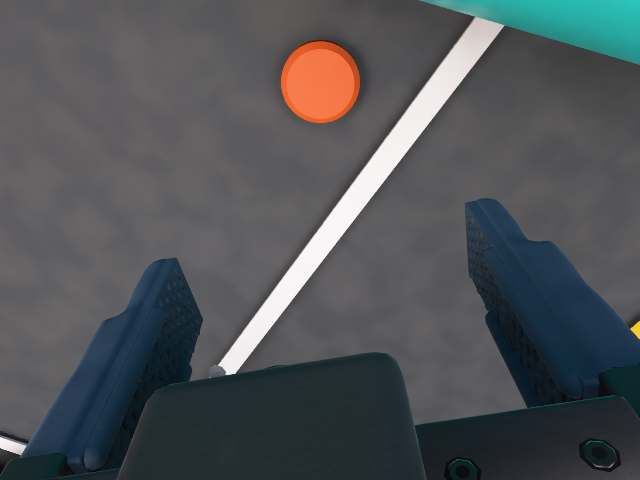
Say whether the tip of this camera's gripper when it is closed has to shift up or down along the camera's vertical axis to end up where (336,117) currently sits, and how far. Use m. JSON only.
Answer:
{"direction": "up", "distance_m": 0.121}

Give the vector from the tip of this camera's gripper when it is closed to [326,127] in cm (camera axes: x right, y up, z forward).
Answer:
(0.5, 11.6, 28.8)

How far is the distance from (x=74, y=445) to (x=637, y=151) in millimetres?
533

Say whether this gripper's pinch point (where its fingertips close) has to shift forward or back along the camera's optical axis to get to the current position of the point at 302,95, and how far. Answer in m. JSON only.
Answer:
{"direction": "forward", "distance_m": 0.255}

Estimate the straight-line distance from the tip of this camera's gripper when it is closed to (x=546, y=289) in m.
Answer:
0.073

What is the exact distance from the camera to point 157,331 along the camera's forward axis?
0.414ft

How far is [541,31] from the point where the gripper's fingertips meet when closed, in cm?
20.6

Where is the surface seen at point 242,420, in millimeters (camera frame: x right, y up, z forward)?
(-8, -19, 50)

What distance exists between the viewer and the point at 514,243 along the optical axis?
0.396ft

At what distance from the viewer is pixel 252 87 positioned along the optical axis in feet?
1.399

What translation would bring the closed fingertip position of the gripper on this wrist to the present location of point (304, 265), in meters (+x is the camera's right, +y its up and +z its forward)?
(-0.019, -0.020, 0.356)

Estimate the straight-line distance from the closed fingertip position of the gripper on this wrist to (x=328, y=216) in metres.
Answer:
0.328

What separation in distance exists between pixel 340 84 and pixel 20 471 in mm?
375

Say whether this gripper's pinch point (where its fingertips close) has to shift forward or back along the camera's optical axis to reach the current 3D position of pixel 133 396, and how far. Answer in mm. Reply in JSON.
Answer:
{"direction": "back", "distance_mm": 44}

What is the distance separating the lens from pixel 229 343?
0.583 metres

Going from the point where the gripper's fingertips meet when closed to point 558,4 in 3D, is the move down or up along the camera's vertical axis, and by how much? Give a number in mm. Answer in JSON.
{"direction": "up", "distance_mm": 121}

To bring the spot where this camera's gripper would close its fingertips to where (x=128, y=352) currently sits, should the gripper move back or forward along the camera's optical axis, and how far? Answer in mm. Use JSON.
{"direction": "back", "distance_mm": 42}

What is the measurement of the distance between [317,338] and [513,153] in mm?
309

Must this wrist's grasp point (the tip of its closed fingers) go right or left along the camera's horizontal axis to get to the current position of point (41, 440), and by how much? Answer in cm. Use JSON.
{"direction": "left", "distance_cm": 5.9}

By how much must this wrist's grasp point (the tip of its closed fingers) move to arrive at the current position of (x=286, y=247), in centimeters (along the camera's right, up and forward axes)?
(-3.9, 0.0, 35.5)
